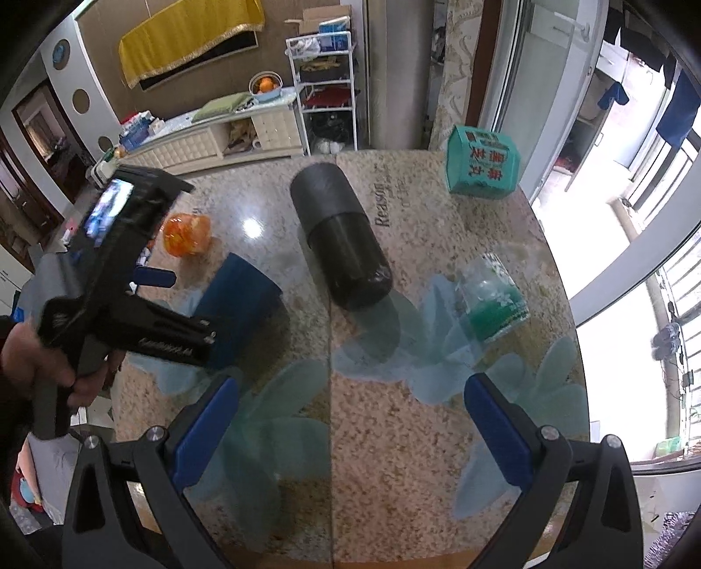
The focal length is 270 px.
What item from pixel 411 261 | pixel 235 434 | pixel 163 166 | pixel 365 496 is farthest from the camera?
pixel 163 166

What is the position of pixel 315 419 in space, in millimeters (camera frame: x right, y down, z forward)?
(-39, 123, 251)

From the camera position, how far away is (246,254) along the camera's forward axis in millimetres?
343

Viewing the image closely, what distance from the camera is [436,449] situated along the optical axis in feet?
0.754

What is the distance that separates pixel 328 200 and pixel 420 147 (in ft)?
5.017

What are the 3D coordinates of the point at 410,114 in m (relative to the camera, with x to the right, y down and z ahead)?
(0.320, -1.038, 1.233)

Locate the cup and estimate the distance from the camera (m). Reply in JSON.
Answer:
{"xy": [240, 306], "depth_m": 0.249}

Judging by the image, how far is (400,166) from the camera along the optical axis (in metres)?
0.401

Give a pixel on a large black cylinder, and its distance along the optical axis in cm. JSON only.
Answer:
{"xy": [341, 244], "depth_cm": 26.0}

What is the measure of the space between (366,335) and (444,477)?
17.6cm

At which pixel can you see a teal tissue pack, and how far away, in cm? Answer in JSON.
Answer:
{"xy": [480, 159], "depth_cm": 29.1}

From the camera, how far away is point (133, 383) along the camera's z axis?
0.883 ft

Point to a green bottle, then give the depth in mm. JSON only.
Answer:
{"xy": [490, 298], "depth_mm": 234}

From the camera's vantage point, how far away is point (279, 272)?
0.327m

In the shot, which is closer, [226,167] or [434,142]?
[434,142]

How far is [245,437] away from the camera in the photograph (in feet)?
0.800

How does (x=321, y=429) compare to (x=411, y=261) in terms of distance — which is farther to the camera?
(x=411, y=261)

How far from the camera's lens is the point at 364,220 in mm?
276

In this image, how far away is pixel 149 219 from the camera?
0.115 m

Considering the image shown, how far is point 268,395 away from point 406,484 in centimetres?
17.1

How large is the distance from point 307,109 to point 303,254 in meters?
1.386
